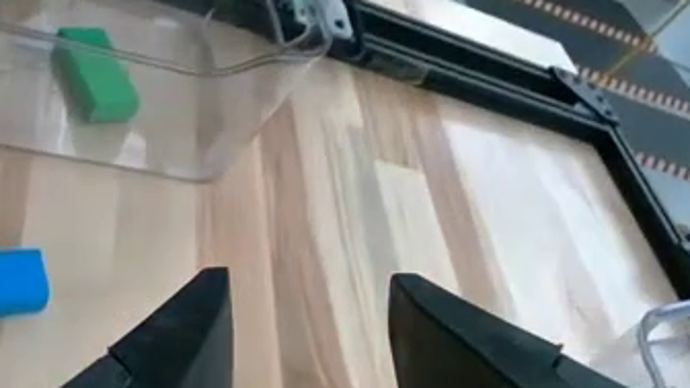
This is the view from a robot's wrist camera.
**Question:** between the spot at pixel [257, 230] and the spot at pixel [584, 85] which is further from camera
Format: JSON
**Answer:** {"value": "spot at pixel [584, 85]"}

**Question:** At what distance from the camera does the spot at pixel [107, 263] appear in inches? Format: JSON
**Answer:** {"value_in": 12.1}

**Question:** The spot at pixel [485, 185] is how far from the camera in inches? Format: JSON
**Answer:** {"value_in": 20.7}

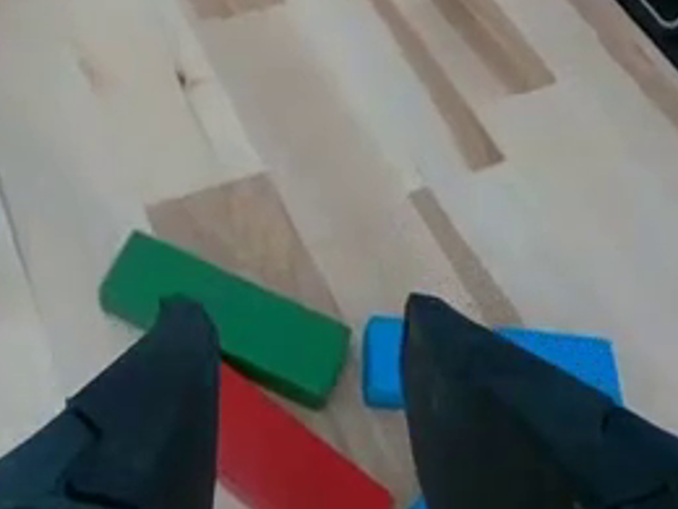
**Question:** between the spot at pixel [384, 103] and the spot at pixel [418, 408] which is further from camera
Format: JSON
**Answer:** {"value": "spot at pixel [384, 103]"}

**Question:** At what distance from the camera does the spot at pixel [202, 374] appear in inches? Format: JSON
**Answer:** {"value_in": 3.3}

**Question:** The spot at pixel [170, 126] is how far from the camera in inches? Format: JSON
**Answer:** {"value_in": 11.7}

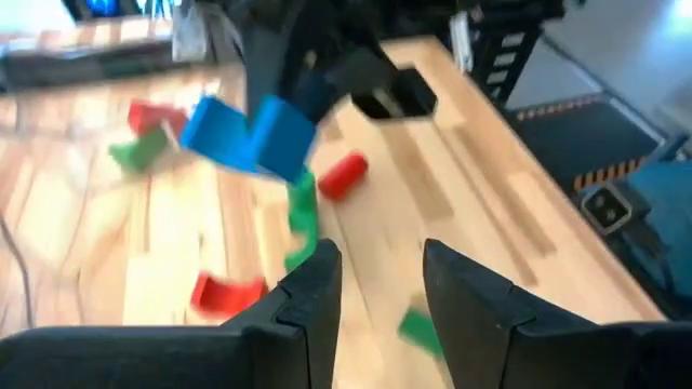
**Question:** between the spot at pixel [577, 193] and the spot at pixel [391, 125] which is further from camera
Format: JSON
**Answer:** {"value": "spot at pixel [391, 125]"}

**Question:** At what distance from the camera does the spot at pixel [248, 130] appear in inches? Format: JSON
**Answer:** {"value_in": 6.6}

**Question:** The spot at pixel [228, 173] is how far from the camera in inches? Format: JSON
**Answer:** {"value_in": 16.8}

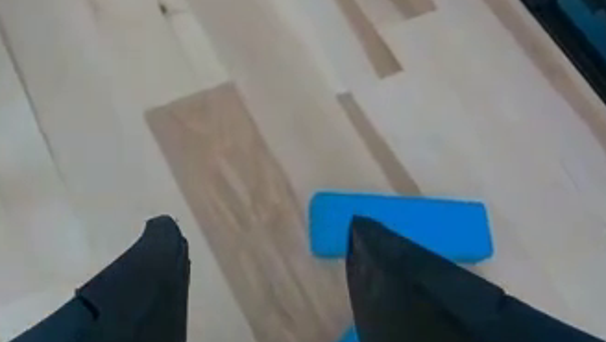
**Question:** between the spot at pixel [510, 328] and the spot at pixel [324, 246] which is further from camera
Format: JSON
**Answer:** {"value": "spot at pixel [324, 246]"}

**Question:** At what distance from the camera does the spot at pixel [32, 195] appear in inches? Format: JSON
**Answer:** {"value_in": 8.9}

**Question:** The spot at pixel [540, 87] is how far from the camera in inches? Format: JSON
**Answer:** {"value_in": 13.1}

